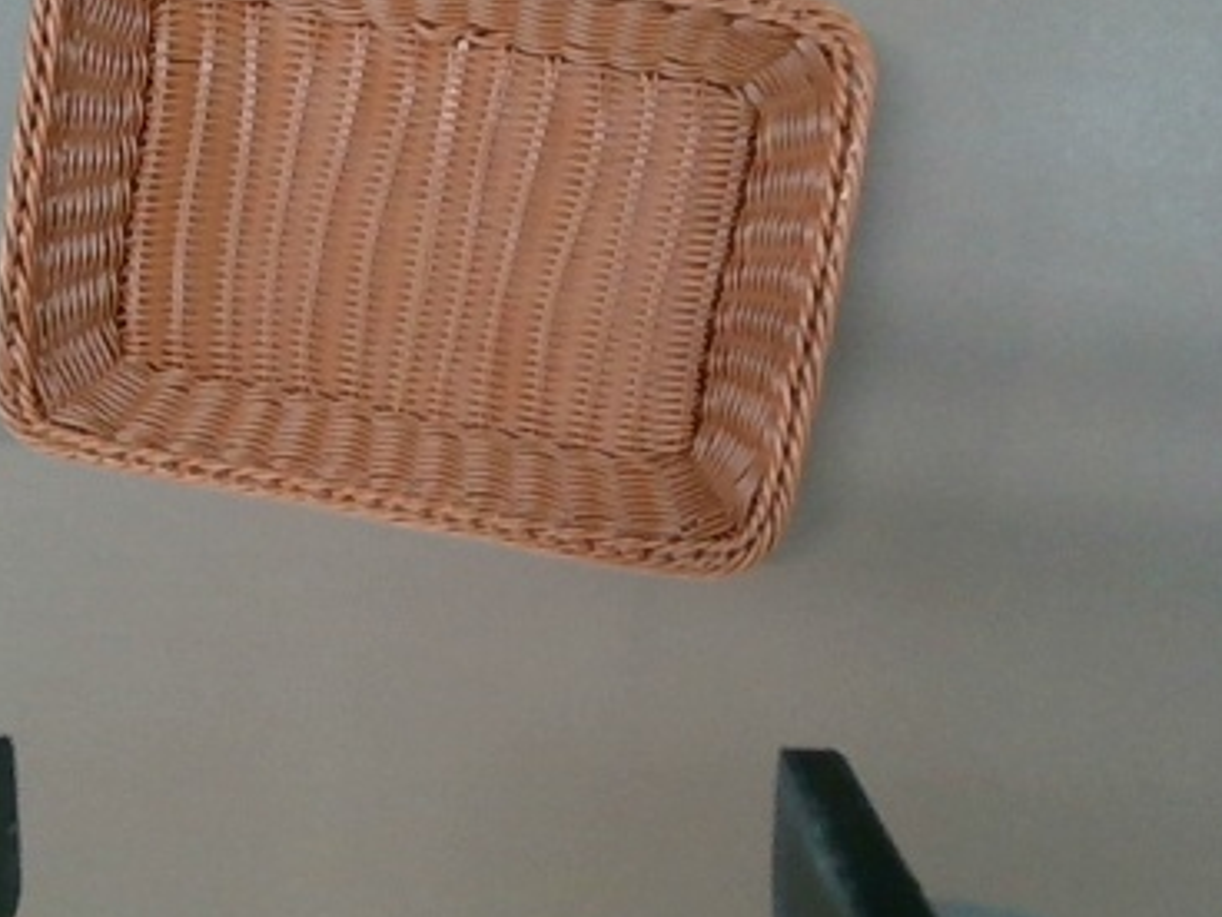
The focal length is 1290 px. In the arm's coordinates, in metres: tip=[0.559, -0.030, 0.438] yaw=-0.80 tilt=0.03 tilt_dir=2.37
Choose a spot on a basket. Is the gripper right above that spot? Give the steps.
Basket: at (413, 220)
Where the gripper would land: (489, 383)
Error right in the picture ≈ -0.033 m
Error up in the picture ≈ 0.077 m
Picture right, in the arm's axes = (cos(yaw), sin(yaw)) = (cos(-0.80), sin(-0.80)) = (0.697, -0.717)
Picture up, in the arm's axes = (-sin(yaw), cos(yaw)) = (0.717, 0.697)
Move = error right × picture right + error up × picture up = -0.033 × (0.697, -0.717) + 0.077 × (0.717, 0.697) = (0.032, 0.077) m
Target = tip + move = (0.559, -0.030) + (0.032, 0.077) = (0.591, 0.047) m
Length of the move = √(0.032² + 0.077²) = 0.083 m
Lined up (within 0.02 m)? 0.083 ≥ 0.02, so no
